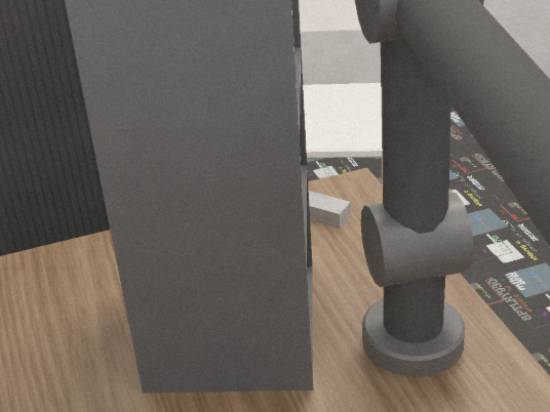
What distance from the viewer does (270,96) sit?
0.904 meters

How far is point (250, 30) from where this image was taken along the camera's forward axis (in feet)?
2.838

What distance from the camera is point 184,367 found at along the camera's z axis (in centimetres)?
111.5

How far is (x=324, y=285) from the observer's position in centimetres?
130.0

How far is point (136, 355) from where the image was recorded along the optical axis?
110.6cm

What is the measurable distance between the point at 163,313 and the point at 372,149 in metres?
1.536

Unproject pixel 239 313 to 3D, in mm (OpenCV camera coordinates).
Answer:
(-42, 126, 1063)

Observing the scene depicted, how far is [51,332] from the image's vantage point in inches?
49.20

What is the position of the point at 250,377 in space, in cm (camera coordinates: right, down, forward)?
(-3.0, 21.3, 112.0)

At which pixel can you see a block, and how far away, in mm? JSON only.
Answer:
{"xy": [328, 209], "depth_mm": 1412}

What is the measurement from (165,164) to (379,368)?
1.332 ft

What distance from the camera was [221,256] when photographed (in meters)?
1.018

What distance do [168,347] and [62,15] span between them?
762 millimetres

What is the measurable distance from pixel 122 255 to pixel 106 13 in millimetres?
291

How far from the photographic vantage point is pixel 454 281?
1290 millimetres
